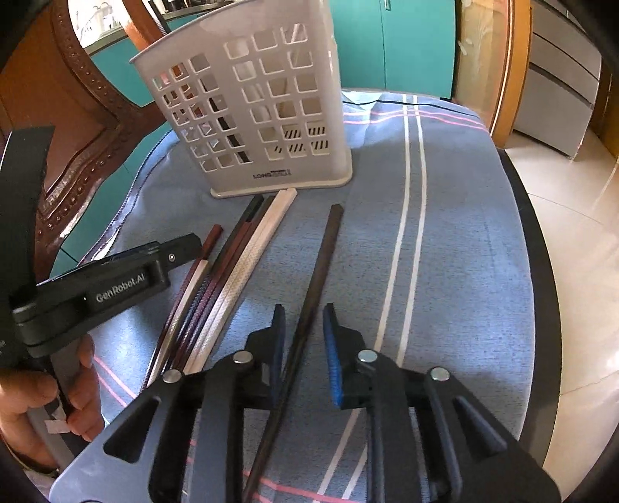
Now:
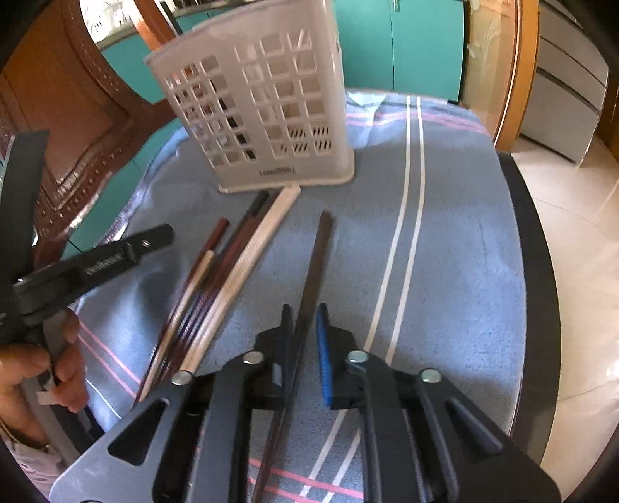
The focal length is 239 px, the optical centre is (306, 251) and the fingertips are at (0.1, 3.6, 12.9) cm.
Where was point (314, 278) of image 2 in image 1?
[317, 282]
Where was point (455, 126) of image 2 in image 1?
[454, 123]
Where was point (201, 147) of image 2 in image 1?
[192, 150]
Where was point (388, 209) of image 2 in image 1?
[389, 211]
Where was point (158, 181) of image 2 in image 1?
[149, 187]
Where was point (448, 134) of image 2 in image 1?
[448, 132]
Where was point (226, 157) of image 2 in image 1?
[218, 160]
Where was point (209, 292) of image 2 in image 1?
[206, 299]
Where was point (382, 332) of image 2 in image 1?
[390, 332]
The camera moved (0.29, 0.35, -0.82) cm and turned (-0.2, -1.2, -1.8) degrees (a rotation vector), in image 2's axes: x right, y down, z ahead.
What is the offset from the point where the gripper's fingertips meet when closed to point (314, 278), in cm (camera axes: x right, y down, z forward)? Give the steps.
Same point in image 1: (317, 282)
Lens distortion: small
With the camera's turn undone = (317, 282) rotated by (0.2, 1.2, 1.8) degrees = (321, 282)
Disparity in x = 321 − 314 = 7 px, too small to triangulate
Depth ≈ 15.3 cm
Right of the camera = (x − centre x) × depth ÷ focal length = (314 − 306) × 15.3 ÷ 239 = 0.5 cm
Down from the camera = (y − centre y) × depth ÷ focal length = (278 − 251) × 15.3 ÷ 239 = 1.7 cm
Offset = (right, down, depth) − fingertips = (0.5, 1.7, 15.3) − (0.1, 3.6, 12.9) = (0.4, -1.9, 2.4) cm
Would the fingertips close on that exact spot? no
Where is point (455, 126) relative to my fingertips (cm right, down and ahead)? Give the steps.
Same point in image 1: (454, 123)
Lens distortion: significant, but it mostly cancels in the depth
With the camera's turn undone = (454, 123) rotated by (0.2, 1.2, 1.8) degrees = (465, 125)
Disparity in x = 465 − 455 = 10 px
Pixels from centre = 465 − 306 = 159 px
Depth = (focal length × move right − pixels from centre × move ahead) ÷ disparity = (239 × 0.29 − 159 × (-0.82)) ÷ 10 = (69.31 − (-130.38)) ÷ 10 = 199.69 ÷ 10 = 20.0 cm
Right of the camera ≈ 16.7 cm
Down from the camera ≈ -14.0 cm
Offset = (right, down, depth) − fingertips = (16.7, -14.0, 20.0) − (0.1, 3.6, 12.9) = (16.6, -17.6, 7.1) cm
Would the fingertips close on that exact spot? no
